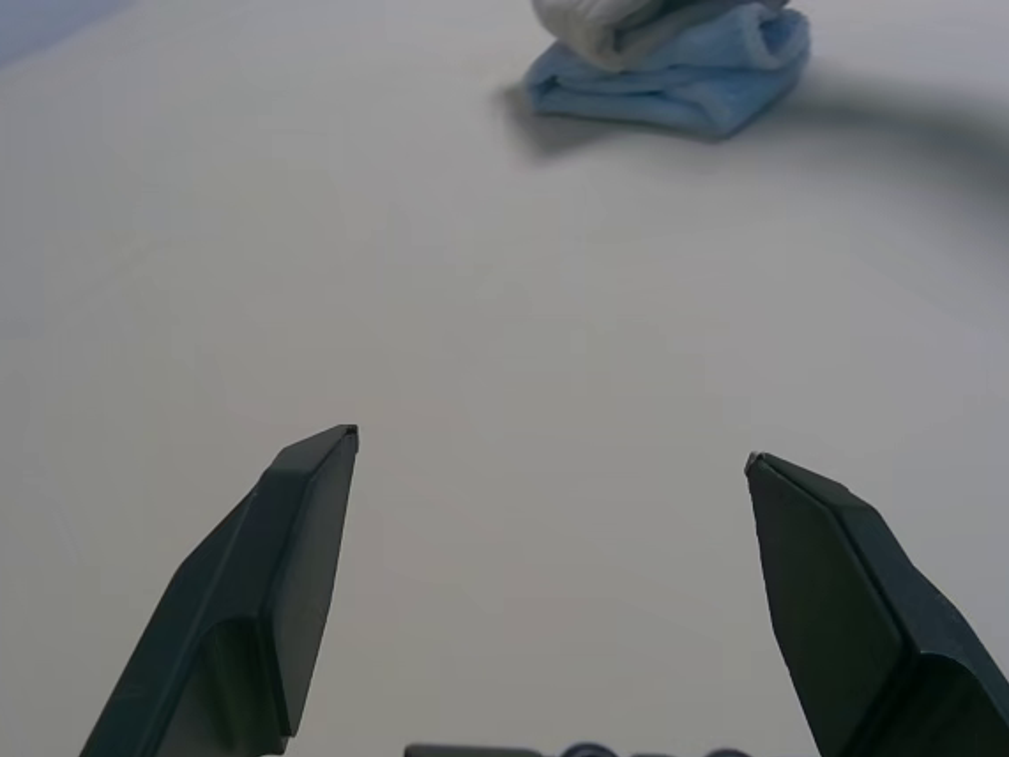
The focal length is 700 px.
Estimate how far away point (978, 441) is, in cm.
23.7
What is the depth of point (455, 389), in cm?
31.1
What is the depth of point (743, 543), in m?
0.229
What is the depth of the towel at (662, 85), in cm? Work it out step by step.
Physical size ≈ 16.0 cm
Endpoints: (538, 111), (808, 55)
Size in the image = √((808 − 538)² + (111 − 55)²) = 276 px
Distance from the camera = focal length × physical size / size in the image = 700 × 16.0 / 276 = 40.6 cm
